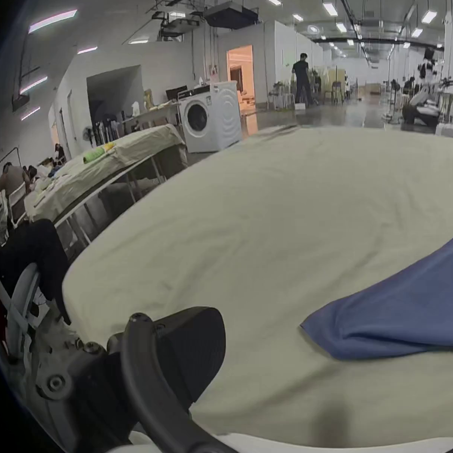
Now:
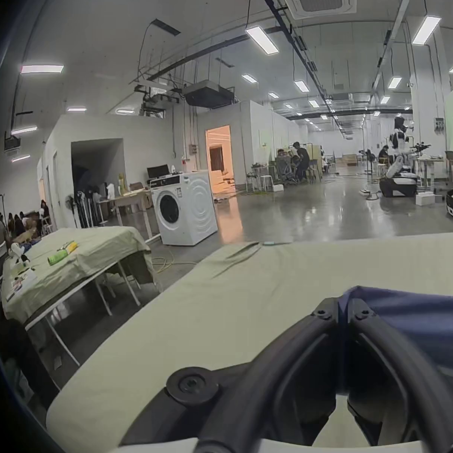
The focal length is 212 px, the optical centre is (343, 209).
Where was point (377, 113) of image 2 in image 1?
[407, 45]
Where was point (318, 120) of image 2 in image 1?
[344, 45]
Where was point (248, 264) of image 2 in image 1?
[291, 135]
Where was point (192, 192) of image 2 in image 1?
[221, 100]
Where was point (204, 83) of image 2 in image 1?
[227, 4]
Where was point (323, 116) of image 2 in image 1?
[349, 42]
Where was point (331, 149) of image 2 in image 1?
[355, 76]
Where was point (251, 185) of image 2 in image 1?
[272, 103]
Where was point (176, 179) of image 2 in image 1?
[206, 88]
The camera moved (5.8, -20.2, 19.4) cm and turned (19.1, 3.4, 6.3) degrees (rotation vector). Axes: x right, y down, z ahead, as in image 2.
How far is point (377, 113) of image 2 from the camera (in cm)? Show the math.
In image 1: (407, 45)
Lens distortion: too large to triangulate
Depth ~ 733.9 cm
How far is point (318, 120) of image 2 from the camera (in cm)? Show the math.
In image 1: (344, 45)
Lens distortion: too large to triangulate
Depth ~ 749.4 cm
